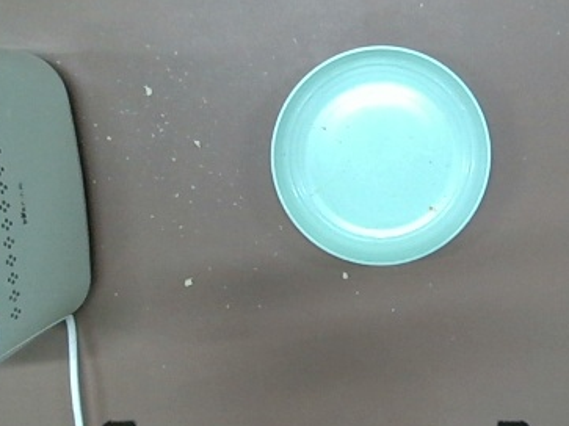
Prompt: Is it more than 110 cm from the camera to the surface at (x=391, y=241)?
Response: No.

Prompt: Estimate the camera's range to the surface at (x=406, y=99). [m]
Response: 0.546 m.

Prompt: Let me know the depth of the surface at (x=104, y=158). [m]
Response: 0.593 m.

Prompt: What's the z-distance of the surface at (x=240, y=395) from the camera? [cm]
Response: 61.7 cm.

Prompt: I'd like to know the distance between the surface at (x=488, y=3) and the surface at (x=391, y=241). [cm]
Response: 23.7 cm.

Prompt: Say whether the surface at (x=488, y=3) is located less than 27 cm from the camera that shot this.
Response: No.

